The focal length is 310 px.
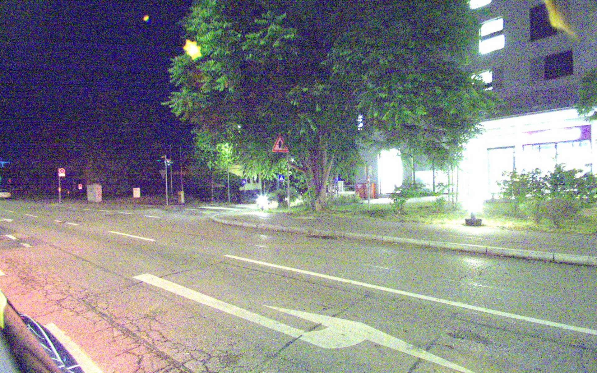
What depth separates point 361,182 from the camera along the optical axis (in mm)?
25302

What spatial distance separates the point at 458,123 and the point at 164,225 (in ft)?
36.9

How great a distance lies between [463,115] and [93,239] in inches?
493

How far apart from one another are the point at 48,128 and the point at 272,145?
37.9 metres

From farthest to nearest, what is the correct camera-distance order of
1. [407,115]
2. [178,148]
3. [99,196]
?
[178,148] > [99,196] > [407,115]

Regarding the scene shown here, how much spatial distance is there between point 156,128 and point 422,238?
103 ft

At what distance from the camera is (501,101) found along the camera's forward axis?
29.7 ft

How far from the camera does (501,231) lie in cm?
753

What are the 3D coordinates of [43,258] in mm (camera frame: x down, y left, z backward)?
(1483, 5241, -6495)

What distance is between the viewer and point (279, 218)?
11.5 m

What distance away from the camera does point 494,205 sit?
13.3m

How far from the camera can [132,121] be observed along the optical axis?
2928cm

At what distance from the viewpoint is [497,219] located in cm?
947

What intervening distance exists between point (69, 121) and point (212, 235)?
133 ft

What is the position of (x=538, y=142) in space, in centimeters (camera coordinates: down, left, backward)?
(-228, -1333, -1694)

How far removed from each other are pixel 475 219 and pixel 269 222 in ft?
20.6

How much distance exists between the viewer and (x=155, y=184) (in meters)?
44.8

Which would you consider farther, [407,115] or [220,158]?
[220,158]

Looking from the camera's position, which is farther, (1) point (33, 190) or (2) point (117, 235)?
(1) point (33, 190)

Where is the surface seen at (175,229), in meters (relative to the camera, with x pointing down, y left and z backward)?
(1.47, 4.06, -10.67)

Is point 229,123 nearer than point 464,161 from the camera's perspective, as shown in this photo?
No

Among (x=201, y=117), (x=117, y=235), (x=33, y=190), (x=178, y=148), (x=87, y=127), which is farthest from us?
(x=33, y=190)

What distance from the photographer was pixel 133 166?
29682 millimetres
